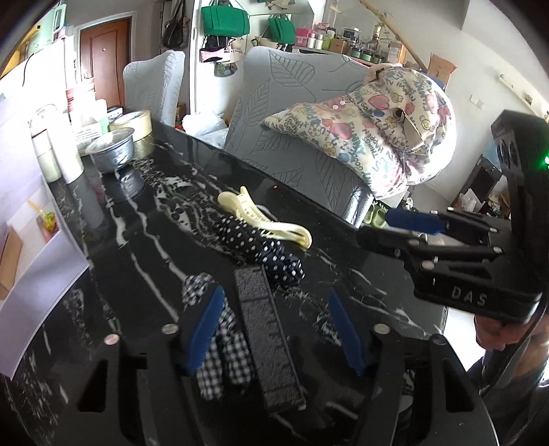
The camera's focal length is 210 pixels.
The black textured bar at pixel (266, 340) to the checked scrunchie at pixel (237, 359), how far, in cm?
2.4 cm.

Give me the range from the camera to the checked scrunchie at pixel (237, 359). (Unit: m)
0.119 m.

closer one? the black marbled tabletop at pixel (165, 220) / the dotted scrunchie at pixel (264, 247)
The dotted scrunchie.

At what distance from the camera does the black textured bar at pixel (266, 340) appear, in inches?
5.1 in.

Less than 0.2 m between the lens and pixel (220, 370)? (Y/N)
Y.

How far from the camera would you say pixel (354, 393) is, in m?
0.120 m.

